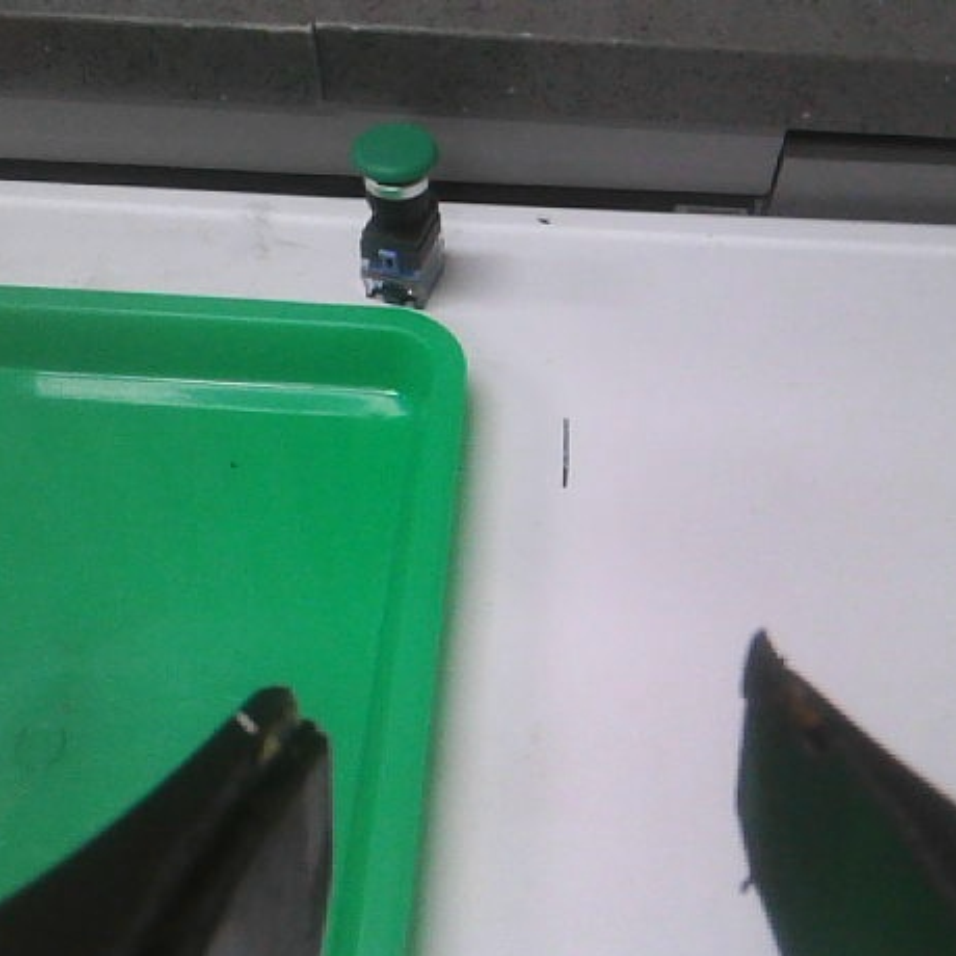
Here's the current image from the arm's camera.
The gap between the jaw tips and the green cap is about 366 millimetres.
